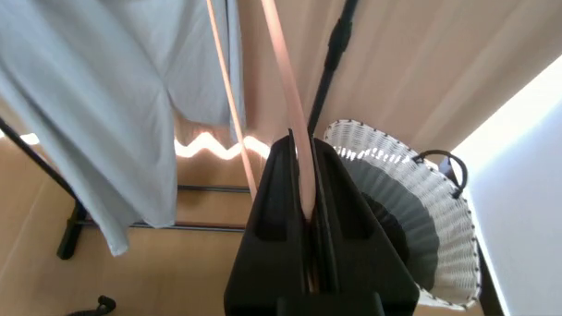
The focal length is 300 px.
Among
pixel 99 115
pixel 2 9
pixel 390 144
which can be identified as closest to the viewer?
pixel 2 9

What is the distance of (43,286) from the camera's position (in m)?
0.926

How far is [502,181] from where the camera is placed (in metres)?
0.939

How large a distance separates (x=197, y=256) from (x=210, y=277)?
0.085 m

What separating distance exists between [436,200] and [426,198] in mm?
31

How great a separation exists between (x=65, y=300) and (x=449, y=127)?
4.592 ft

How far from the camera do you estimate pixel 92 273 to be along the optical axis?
961 mm

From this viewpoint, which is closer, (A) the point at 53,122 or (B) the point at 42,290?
(A) the point at 53,122

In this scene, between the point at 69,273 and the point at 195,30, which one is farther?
the point at 69,273

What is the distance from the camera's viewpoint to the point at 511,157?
0.907 meters

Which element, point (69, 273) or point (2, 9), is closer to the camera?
point (2, 9)

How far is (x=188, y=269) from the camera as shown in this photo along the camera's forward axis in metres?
1.008

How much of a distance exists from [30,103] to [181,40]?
0.242 metres

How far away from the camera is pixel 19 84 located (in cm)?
37.7

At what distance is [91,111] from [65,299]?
77.6 centimetres

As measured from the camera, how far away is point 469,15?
0.737 metres

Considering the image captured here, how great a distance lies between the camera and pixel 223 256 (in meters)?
1.043

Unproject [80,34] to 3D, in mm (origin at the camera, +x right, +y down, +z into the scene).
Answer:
(-269, -166, 398)

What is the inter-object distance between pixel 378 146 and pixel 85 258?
3.296ft

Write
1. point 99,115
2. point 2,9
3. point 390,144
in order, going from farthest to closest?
point 390,144
point 99,115
point 2,9

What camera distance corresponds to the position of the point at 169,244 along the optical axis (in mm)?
1034

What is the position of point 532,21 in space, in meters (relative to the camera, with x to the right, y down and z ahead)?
(0.614, -0.333, 0.726)

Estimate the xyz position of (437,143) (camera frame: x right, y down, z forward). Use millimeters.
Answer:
(610, -56, 1162)
